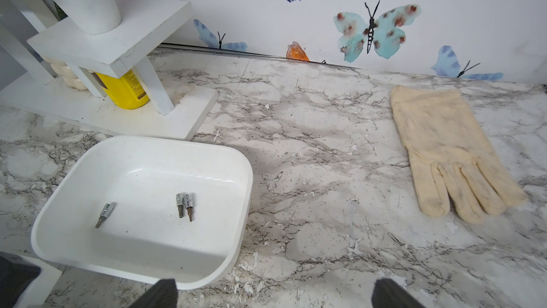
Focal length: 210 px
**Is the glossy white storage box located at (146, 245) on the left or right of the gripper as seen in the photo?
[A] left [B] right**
A

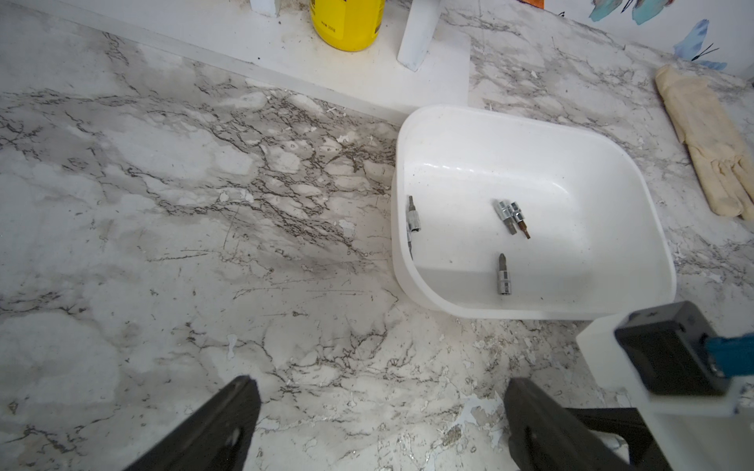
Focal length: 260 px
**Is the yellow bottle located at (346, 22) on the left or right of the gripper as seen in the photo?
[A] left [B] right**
A

